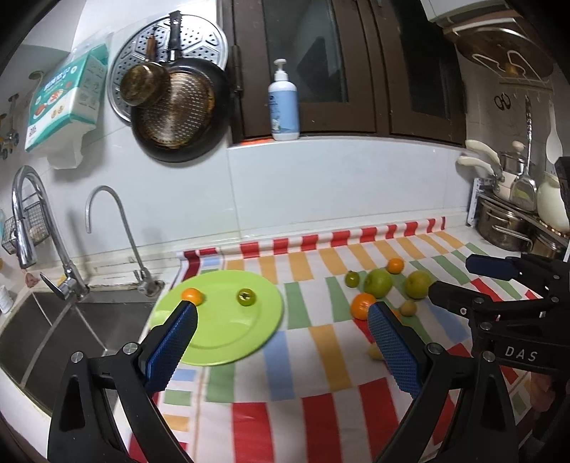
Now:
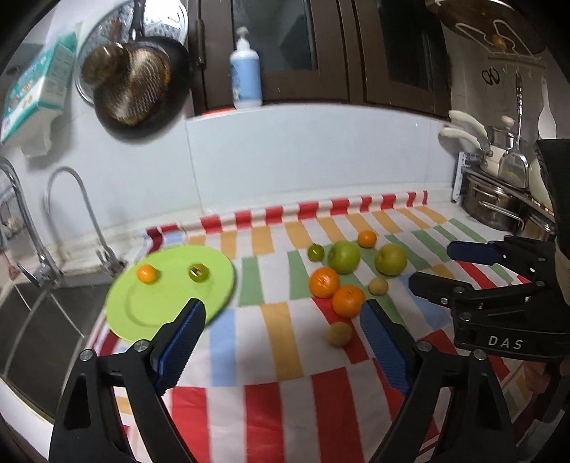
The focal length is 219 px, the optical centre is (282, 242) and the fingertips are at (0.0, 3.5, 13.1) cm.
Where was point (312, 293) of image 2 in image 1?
[354, 316]
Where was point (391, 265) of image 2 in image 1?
[418, 289]
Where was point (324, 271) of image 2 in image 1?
[364, 297]
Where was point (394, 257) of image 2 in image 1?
[421, 283]
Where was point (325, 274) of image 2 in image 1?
[365, 300]
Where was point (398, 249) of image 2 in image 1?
[424, 276]
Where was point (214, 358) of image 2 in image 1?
[270, 376]
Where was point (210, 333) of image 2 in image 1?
[264, 353]
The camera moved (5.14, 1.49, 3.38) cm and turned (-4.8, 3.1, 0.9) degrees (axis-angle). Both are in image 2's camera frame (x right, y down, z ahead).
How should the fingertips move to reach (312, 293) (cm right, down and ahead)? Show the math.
Same point in image 1: (354, 316)
Lens distortion: too large to triangulate
Depth by eye ≈ 27.7 cm
Right of the camera ≈ 3.9 cm
Down from the camera ≈ 6.7 cm
Offset = (right, down, depth) − fingertips = (3.9, 6.7, 27.7) − (0.0, 3.5, 13.1) = (3.9, 3.2, 14.6) cm
Between the fingers? no
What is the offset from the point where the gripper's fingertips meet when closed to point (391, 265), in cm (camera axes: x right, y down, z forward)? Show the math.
Same point in image 1: (418, 289)
Lens distortion: too large to triangulate
Depth by eye ≈ 28.5 cm
Right of the camera ≈ 15.5 cm
Down from the camera ≈ 3.3 cm
Offset = (right, down, depth) − fingertips = (15.5, 3.3, 28.5) − (0.0, 3.5, 13.1) = (15.5, -0.2, 15.4) cm
Between the fingers? no
